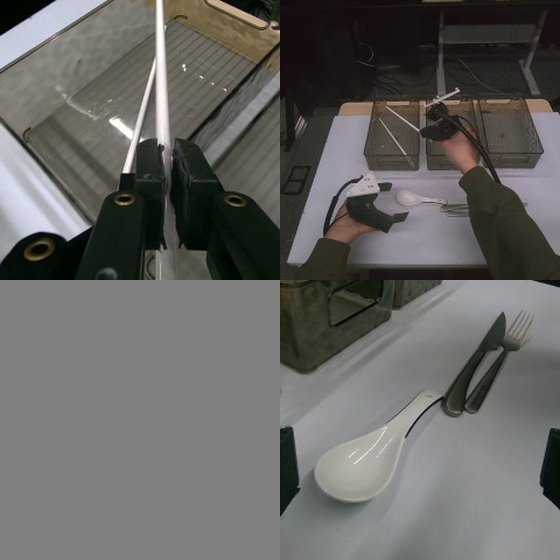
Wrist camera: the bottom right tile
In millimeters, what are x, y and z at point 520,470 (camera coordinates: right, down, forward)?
(74, 37, 194)

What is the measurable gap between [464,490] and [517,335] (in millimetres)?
247

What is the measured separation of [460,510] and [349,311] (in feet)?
0.863

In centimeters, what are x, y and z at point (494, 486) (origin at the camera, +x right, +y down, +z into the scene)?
(5.0, 4.6, 18.0)

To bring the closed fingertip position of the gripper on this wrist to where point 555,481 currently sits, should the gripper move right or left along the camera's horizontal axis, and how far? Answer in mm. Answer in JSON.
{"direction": "right", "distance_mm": 43}

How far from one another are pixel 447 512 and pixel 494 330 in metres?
0.255

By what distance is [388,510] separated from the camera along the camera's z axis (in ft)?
0.504

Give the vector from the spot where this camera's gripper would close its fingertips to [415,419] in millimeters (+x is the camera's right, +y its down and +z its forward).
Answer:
(-3, -8, 85)

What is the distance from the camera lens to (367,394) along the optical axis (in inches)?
8.54

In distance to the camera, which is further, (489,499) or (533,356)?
(533,356)

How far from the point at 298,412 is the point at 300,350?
5.4cm

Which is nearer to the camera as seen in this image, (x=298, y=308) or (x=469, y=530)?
(x=469, y=530)

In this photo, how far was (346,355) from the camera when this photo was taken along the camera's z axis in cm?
24.9

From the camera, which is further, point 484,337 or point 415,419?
point 484,337

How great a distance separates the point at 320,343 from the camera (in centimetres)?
21.4

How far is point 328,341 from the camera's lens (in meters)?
0.222

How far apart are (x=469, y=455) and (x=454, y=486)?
0.031 meters

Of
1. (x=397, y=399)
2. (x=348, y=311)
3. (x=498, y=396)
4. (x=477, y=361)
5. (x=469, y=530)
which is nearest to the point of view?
(x=469, y=530)

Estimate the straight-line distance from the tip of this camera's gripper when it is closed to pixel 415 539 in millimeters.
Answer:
69

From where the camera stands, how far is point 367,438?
0.179 metres

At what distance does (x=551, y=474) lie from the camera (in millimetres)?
84

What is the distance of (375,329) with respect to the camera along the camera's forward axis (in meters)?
0.289

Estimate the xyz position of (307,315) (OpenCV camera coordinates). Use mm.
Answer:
(-88, -81, 189)

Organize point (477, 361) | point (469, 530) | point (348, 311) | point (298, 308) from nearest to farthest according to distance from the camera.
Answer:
point (469, 530), point (298, 308), point (477, 361), point (348, 311)

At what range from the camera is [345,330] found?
23.9 cm

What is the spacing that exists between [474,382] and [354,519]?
17.3 centimetres

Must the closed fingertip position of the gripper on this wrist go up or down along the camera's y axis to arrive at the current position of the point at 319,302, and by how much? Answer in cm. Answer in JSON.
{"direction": "up", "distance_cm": 10.0}
